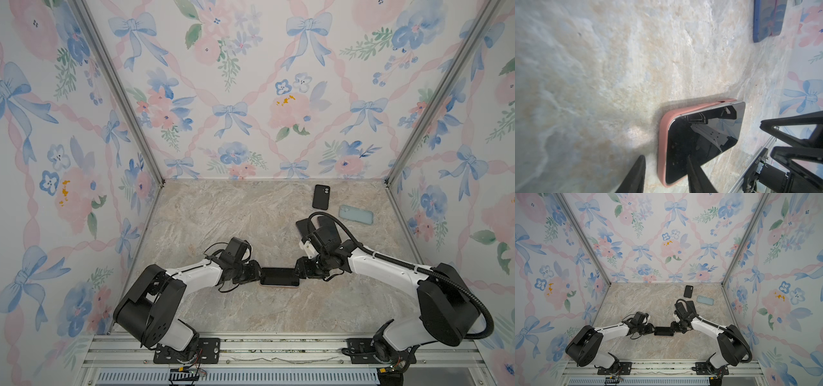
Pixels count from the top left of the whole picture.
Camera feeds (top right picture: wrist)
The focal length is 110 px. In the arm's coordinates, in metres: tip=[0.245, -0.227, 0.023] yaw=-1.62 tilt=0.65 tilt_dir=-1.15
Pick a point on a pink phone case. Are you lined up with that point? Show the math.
Pink phone case: pixel (662, 133)
Where the gripper would land if it went straight down: (661, 157)
Gap right in the picture ≈ 0.002 m
Gap up in the picture ≈ 0.021 m
Picture right, in the arm's axes = (cos(yaw), sin(yaw)) = (cos(-1.62), sin(-1.62)) = (-0.049, -0.999)
Picture up, in the arm's axes = (-sin(yaw), cos(yaw)) = (0.999, -0.049)
Move = gap right × picture right + gap up × picture up = 0.002 × (-0.049, -0.999) + 0.021 × (0.999, -0.049) = (0.021, -0.003) m
New position = tip + move = (0.245, -0.227) + (0.021, -0.003) = (0.266, -0.230) m
Length of the move = √(0.021² + (-0.003)²) = 0.021 m
Lined up (within 0.02 m)? 0.021 ≥ 0.02, so no
